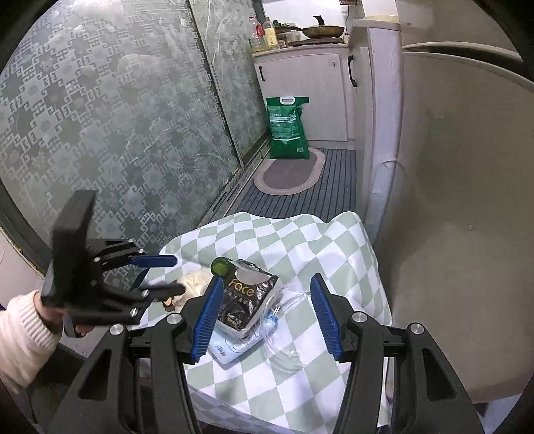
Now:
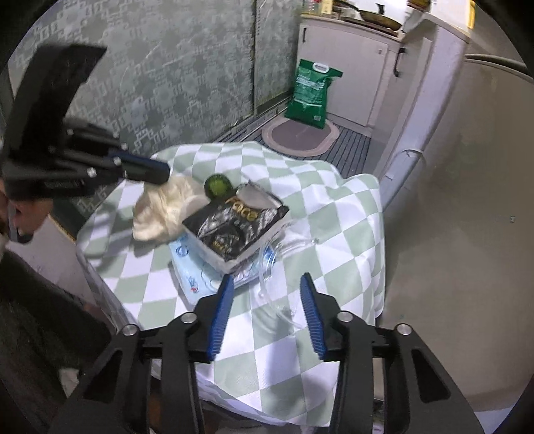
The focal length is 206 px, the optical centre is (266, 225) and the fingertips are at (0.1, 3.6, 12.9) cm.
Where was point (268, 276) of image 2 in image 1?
[273, 332]
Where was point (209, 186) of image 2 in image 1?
[213, 269]
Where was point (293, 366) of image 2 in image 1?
[308, 393]
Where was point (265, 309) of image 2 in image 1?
[278, 356]
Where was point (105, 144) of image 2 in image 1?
[126, 254]
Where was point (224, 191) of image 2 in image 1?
[226, 270]
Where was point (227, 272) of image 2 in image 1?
[243, 337]
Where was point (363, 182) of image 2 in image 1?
[342, 223]
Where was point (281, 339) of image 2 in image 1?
[295, 374]
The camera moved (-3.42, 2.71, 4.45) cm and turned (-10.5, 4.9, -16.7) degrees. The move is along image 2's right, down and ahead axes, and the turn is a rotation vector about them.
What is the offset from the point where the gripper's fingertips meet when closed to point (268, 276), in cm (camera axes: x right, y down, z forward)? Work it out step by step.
Match in image 1: (273, 332)
Lens distortion: large, but it mostly cancels out here
Corrected for the turn = (273, 332) rotated by (10.5, -4.9, 16.7) degrees = (232, 284)
Shift in x = 232 - 268 = -36 px
Pixels from centre = 232 - 266 = -34 px
Depth = (focal length * move right - pixels from centre * move ahead) / shift = (206 * (-3.42) - (-34) * 4.45) / (-36) = (-704.52 - (-151.3)) / (-36) = -553.22 / (-36) = 15.4 cm
Right of the camera = (x - centre x) * depth / focal length = (268 - 266) * 15.4 / 206 = 0.1 cm
Down from the camera = (y - centre y) * depth / focal length = (276 - 225) * 15.4 / 206 = 3.8 cm
From the fingertips = (right, down, depth) - fingertips = (0.1, 3.8, 15.4) - (0.1, 3.6, 12.9) = (0.0, 0.2, 2.5) cm
Between the fingers? no
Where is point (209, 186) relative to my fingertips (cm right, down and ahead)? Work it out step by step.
Match in image 1: (213, 269)
Lens distortion: too large to triangulate
Depth: about 18.5 cm
Right of the camera: about -5.4 cm
Down from the camera: about -3.6 cm
From the fingertips = (right, down, depth) - fingertips = (-5.4, -3.6, 18.5) - (0.1, 3.6, 12.9) = (-5.5, -7.2, 5.6) cm
Between the fingers? no
